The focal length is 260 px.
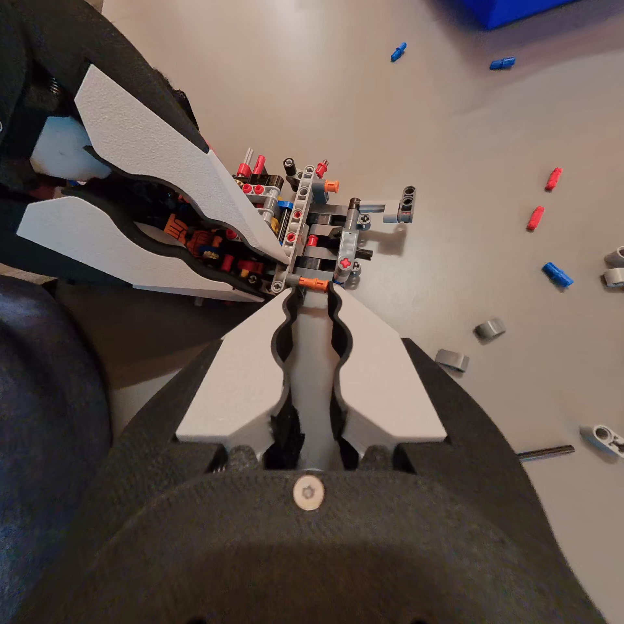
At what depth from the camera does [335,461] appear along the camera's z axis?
13.7 centimetres

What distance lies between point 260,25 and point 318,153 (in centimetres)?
20.6

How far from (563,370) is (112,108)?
0.227 metres

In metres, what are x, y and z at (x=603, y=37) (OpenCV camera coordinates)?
(0.220, -0.207, 0.197)

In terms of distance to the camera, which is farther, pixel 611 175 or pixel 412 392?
pixel 611 175

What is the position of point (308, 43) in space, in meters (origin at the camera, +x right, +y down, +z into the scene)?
(-0.003, -0.265, 0.258)

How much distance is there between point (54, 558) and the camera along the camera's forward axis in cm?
11.2

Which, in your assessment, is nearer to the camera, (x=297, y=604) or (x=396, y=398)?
(x=297, y=604)

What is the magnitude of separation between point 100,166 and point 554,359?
24.1 cm

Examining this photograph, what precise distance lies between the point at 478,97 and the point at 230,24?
28.7 cm

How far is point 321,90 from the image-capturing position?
0.232 meters

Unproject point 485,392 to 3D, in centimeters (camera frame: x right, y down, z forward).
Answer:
(9.0, 4.2, 13.6)

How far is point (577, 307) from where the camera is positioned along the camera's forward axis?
0.464 feet

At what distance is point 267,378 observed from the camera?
0.078 m

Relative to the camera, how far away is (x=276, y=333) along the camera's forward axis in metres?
0.095

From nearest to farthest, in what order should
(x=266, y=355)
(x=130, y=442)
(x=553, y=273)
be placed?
(x=130, y=442), (x=266, y=355), (x=553, y=273)

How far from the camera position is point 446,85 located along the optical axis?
209mm

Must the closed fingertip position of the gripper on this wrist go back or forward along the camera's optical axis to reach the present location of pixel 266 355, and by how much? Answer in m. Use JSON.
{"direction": "back", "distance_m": 0.067}

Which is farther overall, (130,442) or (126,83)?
(126,83)

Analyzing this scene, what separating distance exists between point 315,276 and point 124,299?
145mm

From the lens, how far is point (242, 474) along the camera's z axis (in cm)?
5.2

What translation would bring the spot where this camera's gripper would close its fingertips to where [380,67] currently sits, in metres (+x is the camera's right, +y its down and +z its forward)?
(0.059, -0.199, 0.076)

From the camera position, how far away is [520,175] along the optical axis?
173 mm

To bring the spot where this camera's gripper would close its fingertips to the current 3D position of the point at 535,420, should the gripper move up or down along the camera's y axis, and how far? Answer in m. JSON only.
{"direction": "down", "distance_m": 0.068}

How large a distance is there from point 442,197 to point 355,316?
12.9cm

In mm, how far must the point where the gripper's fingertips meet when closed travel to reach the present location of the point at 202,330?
82

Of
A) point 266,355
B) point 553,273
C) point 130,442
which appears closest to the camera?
point 130,442
